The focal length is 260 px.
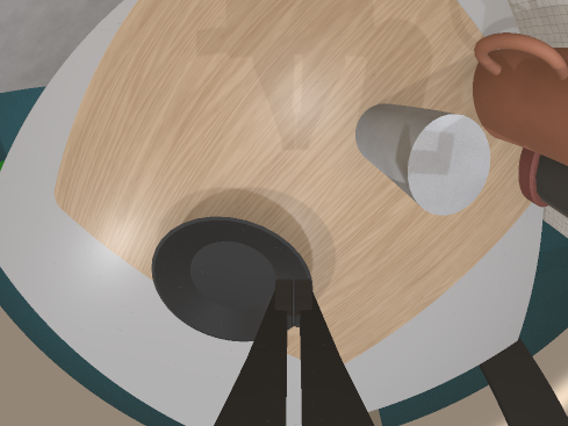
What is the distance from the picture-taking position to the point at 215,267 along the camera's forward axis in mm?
222

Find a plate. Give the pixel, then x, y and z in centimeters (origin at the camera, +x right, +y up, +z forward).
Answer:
(223, 274), at (-5.5, -5.5, 22.5)

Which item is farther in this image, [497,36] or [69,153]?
[69,153]

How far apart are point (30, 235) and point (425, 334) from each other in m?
0.537

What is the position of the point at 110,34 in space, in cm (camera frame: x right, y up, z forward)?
(-13.9, 14.3, 14.0)

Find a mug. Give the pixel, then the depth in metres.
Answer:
(538, 108), 0.093 metres

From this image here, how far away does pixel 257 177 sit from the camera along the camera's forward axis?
191mm

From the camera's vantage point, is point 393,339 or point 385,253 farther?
point 393,339

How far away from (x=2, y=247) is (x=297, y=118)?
476 millimetres

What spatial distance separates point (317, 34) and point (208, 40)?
7.5 cm

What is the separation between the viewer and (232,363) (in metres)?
0.301

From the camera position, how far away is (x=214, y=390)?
0.343 m

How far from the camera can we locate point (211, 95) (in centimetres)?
16.5

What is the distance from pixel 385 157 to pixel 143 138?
173 millimetres

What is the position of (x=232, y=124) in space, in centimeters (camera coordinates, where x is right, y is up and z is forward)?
(-3.6, 6.3, 17.4)

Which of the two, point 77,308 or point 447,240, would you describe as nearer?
point 447,240

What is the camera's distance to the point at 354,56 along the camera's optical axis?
15.2cm

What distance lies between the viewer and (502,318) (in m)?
0.281

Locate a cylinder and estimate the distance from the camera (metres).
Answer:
(426, 153), 0.094 metres

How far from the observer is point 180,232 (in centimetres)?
18.9
